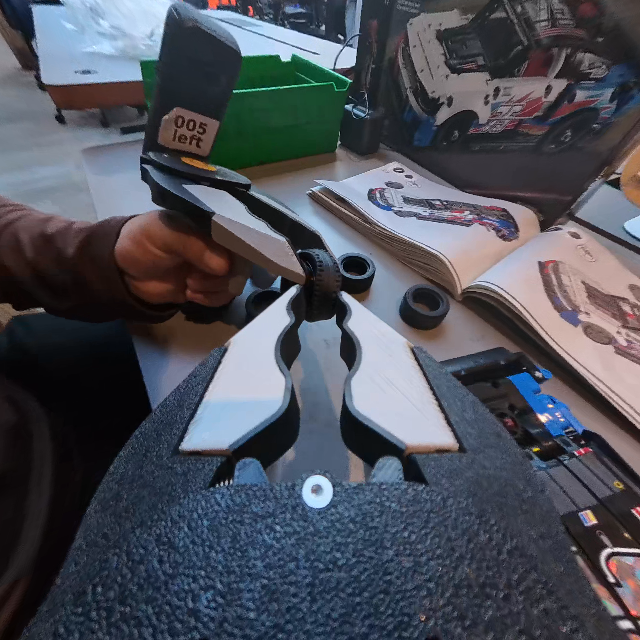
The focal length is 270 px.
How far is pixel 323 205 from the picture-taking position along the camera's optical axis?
38.5 cm

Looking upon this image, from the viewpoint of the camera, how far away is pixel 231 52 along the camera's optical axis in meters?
0.173

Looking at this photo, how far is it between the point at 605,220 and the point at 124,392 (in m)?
0.722

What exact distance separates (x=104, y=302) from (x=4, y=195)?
90.33 inches

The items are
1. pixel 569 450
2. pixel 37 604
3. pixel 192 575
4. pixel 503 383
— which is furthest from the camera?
pixel 37 604

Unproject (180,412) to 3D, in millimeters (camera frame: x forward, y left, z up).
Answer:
(72, 37, -25)

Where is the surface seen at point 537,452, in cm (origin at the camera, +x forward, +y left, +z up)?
(14.7, -11.9, -7.2)

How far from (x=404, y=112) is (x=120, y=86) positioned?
48.2 cm

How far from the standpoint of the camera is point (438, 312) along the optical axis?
247mm

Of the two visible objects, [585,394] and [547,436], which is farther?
[585,394]

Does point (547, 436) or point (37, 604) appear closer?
point (547, 436)

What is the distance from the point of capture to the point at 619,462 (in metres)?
0.140

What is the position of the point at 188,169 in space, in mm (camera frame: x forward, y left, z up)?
(186, 91, 104)

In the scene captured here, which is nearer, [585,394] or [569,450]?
[569,450]

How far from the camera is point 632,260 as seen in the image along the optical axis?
0.340 meters

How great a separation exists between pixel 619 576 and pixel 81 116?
3769 mm

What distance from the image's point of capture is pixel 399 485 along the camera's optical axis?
5.3 centimetres

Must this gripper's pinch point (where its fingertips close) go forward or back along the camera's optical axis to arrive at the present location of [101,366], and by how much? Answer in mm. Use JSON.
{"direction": "forward", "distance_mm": 205}

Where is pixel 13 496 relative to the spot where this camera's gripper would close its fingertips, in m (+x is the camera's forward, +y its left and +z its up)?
(0.060, 0.242, -0.153)

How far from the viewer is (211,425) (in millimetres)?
68

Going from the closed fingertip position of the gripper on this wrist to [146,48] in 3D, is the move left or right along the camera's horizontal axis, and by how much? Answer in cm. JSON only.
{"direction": "left", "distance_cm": 34.6}

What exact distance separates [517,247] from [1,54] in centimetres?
608.3

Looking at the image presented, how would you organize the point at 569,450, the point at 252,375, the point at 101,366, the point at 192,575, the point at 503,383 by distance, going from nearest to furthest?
the point at 192,575 → the point at 252,375 → the point at 569,450 → the point at 503,383 → the point at 101,366

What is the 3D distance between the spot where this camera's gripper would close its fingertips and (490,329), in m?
0.203

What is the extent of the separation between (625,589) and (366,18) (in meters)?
0.706

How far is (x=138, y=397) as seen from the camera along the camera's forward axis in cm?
36.0

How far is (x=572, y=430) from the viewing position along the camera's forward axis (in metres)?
0.163
